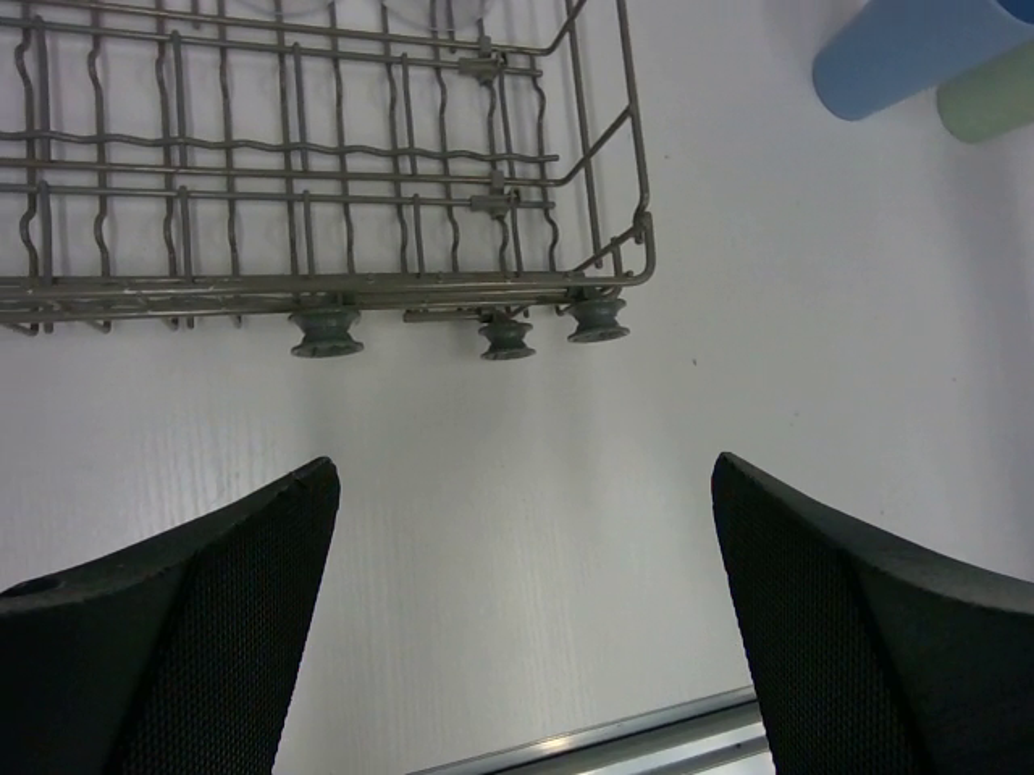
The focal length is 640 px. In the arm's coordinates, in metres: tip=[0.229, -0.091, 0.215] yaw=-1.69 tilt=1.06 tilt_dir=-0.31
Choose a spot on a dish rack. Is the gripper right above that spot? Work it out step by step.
Dish rack: pixel (210, 160)
Spot straight below the gripper: (405, 479)
Error right in the image ≈ -0.105 m
Error up in the image ≈ 0.164 m
Image right, in the arm's axes = (cos(yaw), sin(yaw)) = (cos(-1.69), sin(-1.69)) = (-0.119, -0.993)
Image up, in the arm's axes = (-sin(yaw), cos(yaw)) = (0.993, -0.119)
Move = error right × image right + error up × image up = -0.105 × (-0.119, -0.993) + 0.164 × (0.993, -0.119) = (0.175, 0.085) m
Goal = tip + move = (0.229, -0.091) + (0.175, 0.085) = (0.404, -0.006) m
Distance to move = √(0.175² + 0.085²) = 0.195 m
Lined up (within 0.02 m)? 0.195 ≥ 0.02, so no
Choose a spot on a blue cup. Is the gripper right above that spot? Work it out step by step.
Blue cup: pixel (902, 47)
Spot straight below the gripper: (405, 479)
Error right in the image ≈ 0.290 m
Error up in the image ≈ 0.266 m
Image right, in the arm's axes = (cos(yaw), sin(yaw)) = (cos(-1.69), sin(-1.69)) = (-0.119, -0.993)
Image up, in the arm's axes = (-sin(yaw), cos(yaw)) = (0.993, -0.119)
Move = error right × image right + error up × image up = 0.290 × (-0.119, -0.993) + 0.266 × (0.993, -0.119) = (0.230, -0.320) m
Goal = tip + move = (0.229, -0.091) + (0.230, -0.320) = (0.459, -0.411) m
Distance to move = √(0.230² + (-0.320)²) = 0.394 m
Lined up (within 0.02 m)? 0.394 ≥ 0.02, so no
